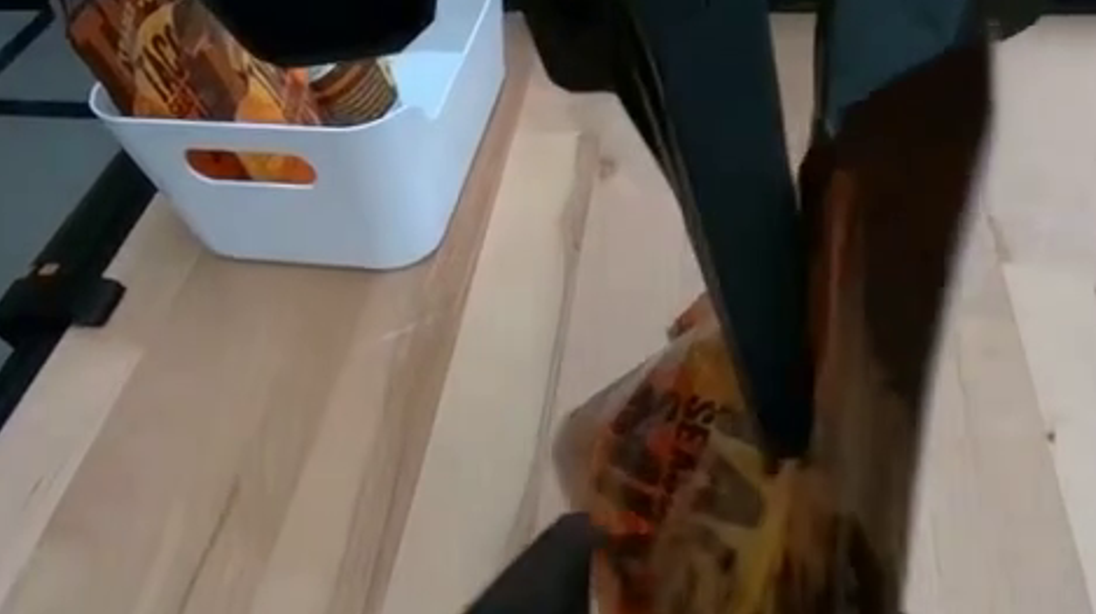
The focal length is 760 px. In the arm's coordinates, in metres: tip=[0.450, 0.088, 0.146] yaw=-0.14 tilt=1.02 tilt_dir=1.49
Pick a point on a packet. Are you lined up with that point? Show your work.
Packet: pixel (760, 570)
Where the gripper would land, going straight down: (648, 540)
Offset right in the image ~ 0.011 m
Offset up in the image ~ -0.016 m
Image right, in the arm's axes = (cos(yaw), sin(yaw)) = (cos(-0.14), sin(-0.14)) = (0.990, -0.140)
Image up, in the arm's axes = (-sin(yaw), cos(yaw)) = (0.140, 0.990)
Move = offset right * image right + offset up * image up = 0.011 * (0.990, -0.140) + (-0.016) * (0.140, 0.990) = (0.009, -0.017) m
Goal = tip + move = (0.450, 0.088) + (0.009, -0.017) = (0.459, 0.071) m
Length of the move = sqrt(0.009**2 + (-0.017)**2) = 0.019 m
Lined up (within 0.02 m)? 0.019 < 0.02, so yes
